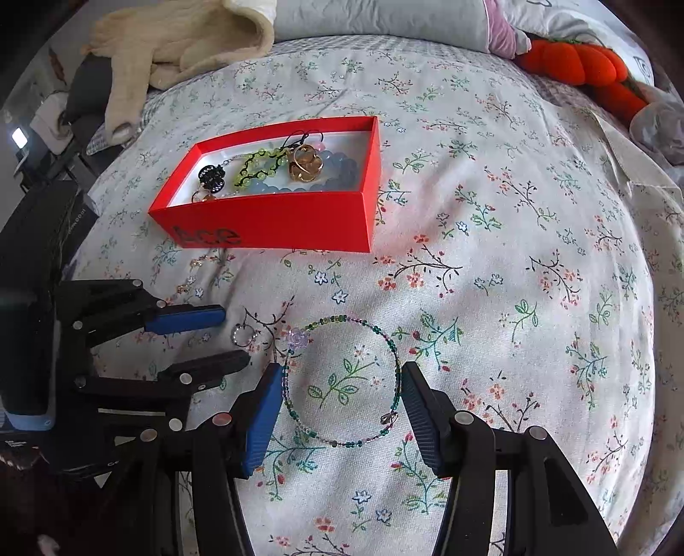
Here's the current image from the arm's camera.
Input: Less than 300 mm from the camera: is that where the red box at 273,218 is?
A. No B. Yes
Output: B
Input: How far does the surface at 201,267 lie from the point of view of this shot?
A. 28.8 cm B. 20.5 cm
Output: B
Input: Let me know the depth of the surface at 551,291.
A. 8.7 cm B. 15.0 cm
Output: B
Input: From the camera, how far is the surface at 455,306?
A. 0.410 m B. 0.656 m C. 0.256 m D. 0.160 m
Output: D
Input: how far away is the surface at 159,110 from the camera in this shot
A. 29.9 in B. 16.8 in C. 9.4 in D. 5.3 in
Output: B
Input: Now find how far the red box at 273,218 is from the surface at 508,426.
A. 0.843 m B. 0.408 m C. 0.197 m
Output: C
